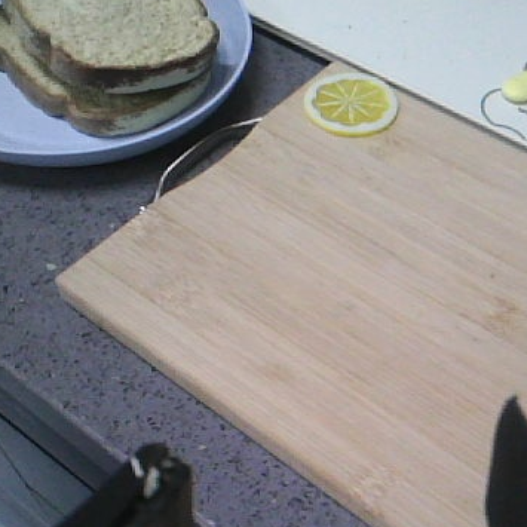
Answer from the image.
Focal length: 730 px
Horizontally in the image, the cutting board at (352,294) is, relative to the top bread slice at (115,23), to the right.
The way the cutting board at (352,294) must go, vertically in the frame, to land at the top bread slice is up.
